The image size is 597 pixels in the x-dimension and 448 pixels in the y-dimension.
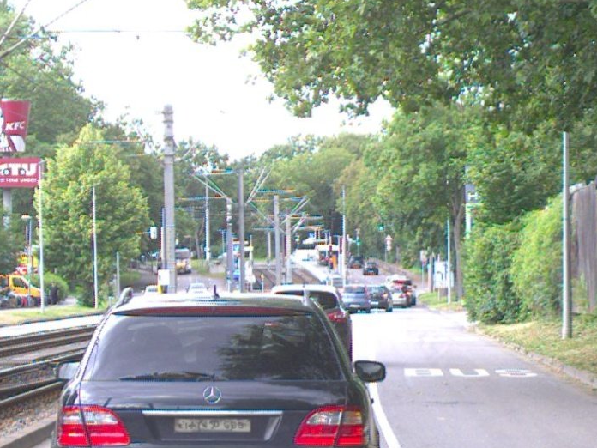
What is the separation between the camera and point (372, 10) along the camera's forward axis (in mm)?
37903

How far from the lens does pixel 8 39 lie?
5166 cm

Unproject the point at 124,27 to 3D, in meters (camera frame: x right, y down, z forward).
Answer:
(-3.08, -3.46, 52.12)

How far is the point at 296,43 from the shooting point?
43.2m

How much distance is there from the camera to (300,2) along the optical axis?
1694 inches

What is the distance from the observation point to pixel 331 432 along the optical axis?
1472 centimetres

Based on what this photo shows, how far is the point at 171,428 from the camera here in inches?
580

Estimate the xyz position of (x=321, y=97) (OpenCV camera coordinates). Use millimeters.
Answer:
(332, -1845, 43194)

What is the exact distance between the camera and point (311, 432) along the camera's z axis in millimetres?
14604

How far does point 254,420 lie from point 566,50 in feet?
99.8

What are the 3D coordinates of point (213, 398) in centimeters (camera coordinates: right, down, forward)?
(-43, 86, 1466)

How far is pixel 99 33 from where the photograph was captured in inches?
2053

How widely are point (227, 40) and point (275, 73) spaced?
224 centimetres

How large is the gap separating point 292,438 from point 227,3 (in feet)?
102

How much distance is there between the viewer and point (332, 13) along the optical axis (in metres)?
42.9
